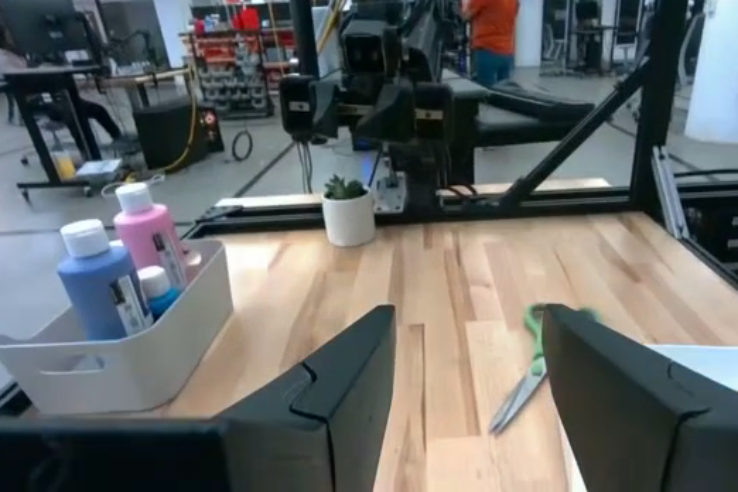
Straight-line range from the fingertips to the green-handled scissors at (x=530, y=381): 0.316 m.
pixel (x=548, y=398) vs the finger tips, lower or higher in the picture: Lower.
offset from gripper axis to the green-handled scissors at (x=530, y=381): 0.077 m to the right, 0.194 m down.
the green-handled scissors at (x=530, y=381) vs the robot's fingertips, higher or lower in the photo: Lower.
